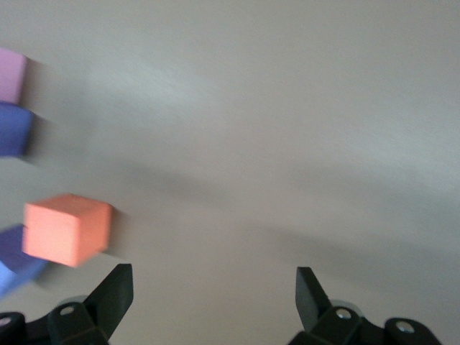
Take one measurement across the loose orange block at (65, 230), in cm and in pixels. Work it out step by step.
True span ≈ 8.6 cm
Edge pixels: (61, 264), (71, 194)
Apparent span = √((71 − 61)² + (264 − 194)²) = 71 px
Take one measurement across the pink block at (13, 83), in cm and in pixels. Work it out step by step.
True span ≈ 6.1 cm
Edge pixels: (13, 52), (13, 103)
Apparent span = 103 − 52 = 51 px
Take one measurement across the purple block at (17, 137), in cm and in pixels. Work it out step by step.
True span ≈ 6.7 cm
Edge pixels: (17, 106), (17, 157)
Apparent span = 157 − 106 = 51 px
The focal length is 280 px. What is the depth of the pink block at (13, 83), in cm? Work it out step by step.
Distance = focal length × true span / apparent span = 280 × 6.1 / 51 = 33.5 cm
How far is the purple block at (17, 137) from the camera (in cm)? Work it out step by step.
Distance = focal length × true span / apparent span = 280 × 6.7 / 51 = 36.8 cm
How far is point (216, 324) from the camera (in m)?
0.358
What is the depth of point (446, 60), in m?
0.280
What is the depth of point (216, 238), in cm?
34.1
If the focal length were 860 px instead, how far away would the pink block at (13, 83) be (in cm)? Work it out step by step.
Distance = focal length × true span / apparent span = 860 × 6.1 / 51 = 102.9 cm
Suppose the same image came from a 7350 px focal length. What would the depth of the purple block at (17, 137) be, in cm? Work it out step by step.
Distance = focal length × true span / apparent span = 7350 × 6.7 / 51 = 965.6 cm
